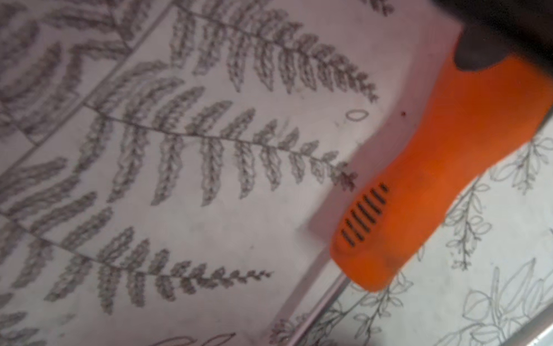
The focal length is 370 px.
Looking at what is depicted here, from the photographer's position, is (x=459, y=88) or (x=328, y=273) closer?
(x=459, y=88)

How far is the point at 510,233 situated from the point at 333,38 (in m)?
0.069

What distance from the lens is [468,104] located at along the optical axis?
0.067 metres

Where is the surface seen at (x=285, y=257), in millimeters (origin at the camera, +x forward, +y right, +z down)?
(90, 3, 19)

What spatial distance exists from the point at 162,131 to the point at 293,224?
0.033 m

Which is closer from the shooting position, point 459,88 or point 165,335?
point 459,88

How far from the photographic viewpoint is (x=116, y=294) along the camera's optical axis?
0.089m

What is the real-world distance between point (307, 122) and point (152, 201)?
36 millimetres

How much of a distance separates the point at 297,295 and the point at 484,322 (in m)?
0.056

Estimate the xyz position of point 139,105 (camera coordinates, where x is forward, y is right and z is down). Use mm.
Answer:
(82, -26, -12)

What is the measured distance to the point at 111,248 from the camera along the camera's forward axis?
0.284 feet

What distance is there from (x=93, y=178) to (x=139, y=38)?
0.027m

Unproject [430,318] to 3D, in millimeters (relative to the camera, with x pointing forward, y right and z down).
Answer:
(97, 43, 38)

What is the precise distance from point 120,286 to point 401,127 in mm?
70

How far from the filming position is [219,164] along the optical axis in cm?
8.5

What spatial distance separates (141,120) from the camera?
8.2 cm

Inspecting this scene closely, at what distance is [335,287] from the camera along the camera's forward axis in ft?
0.304

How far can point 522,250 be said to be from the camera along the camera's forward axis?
9.5cm

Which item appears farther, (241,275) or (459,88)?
(241,275)

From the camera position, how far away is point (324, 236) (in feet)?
0.295

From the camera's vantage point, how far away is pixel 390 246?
0.072 m
